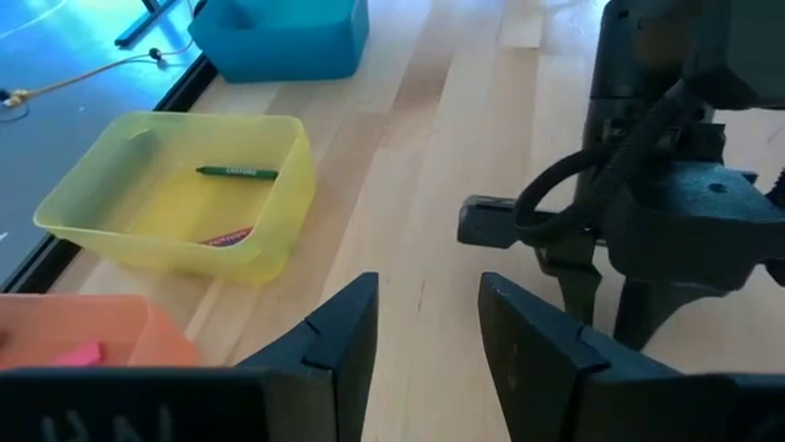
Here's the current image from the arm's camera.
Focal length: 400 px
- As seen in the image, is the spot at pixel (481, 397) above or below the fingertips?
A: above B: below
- B
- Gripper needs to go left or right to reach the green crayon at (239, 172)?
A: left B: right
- A
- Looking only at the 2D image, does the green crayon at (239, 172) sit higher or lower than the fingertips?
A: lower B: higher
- B
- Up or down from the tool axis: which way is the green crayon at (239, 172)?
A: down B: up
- A
